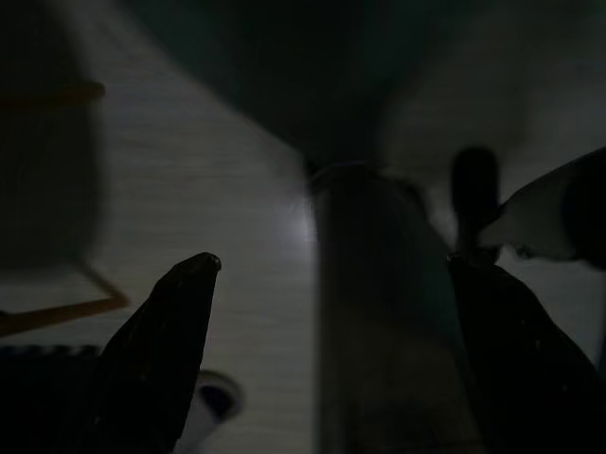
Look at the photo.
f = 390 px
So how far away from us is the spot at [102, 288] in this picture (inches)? 23.9 in
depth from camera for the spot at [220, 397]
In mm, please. 629 mm
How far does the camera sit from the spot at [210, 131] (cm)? 55.2 cm
